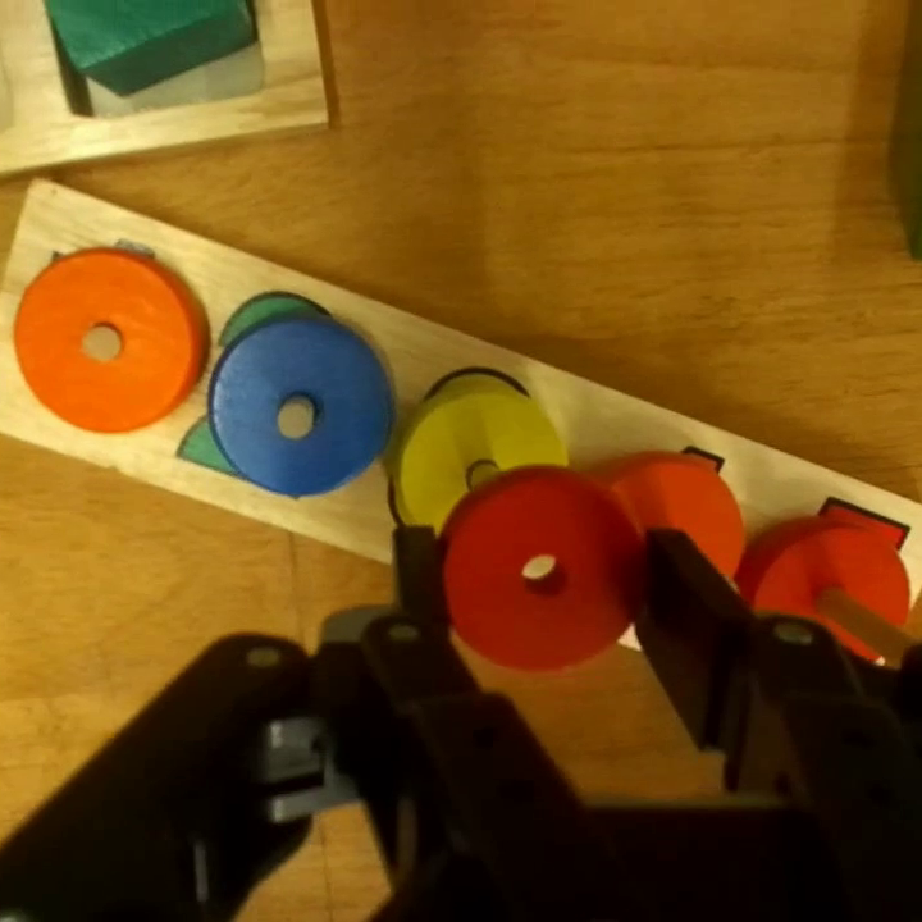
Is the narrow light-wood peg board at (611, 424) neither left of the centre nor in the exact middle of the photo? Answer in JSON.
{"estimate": "yes"}
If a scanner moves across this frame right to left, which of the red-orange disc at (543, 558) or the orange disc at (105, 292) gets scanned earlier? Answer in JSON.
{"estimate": "the red-orange disc"}
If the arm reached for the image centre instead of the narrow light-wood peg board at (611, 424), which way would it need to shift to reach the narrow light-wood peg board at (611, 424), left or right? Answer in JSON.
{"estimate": "right"}
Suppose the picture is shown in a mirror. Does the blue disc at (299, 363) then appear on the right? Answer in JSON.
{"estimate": "yes"}
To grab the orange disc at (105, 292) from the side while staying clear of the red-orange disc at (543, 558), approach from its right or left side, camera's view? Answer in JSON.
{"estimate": "left"}
